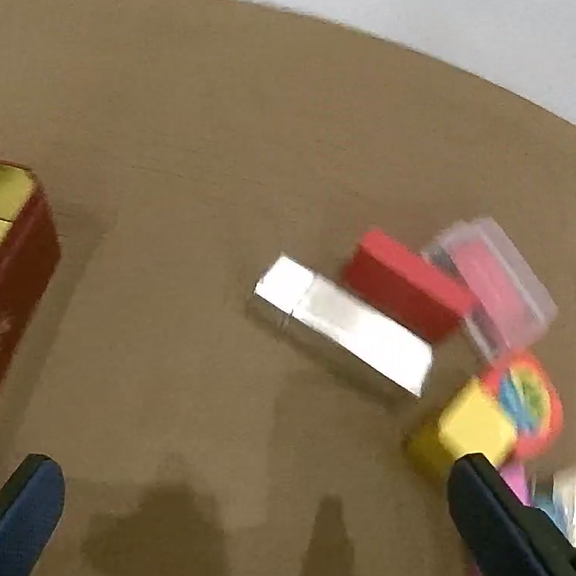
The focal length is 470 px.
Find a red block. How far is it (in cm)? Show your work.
Position in the image: (385, 275)
Opposite edges: (354, 253), (459, 322)
Size in pixels = √((459 - 354)² + (322 - 253)²) = 126 px
True size ≈ 5.8 cm
Distance from the camera = focal length × true size / size in pixels = 470 × 5.8 / 126 = 21.6 cm
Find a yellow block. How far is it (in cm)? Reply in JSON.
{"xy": [471, 423], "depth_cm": 17.2}
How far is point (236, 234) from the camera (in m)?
0.231
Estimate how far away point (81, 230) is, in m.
0.219
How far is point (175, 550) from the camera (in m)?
0.162
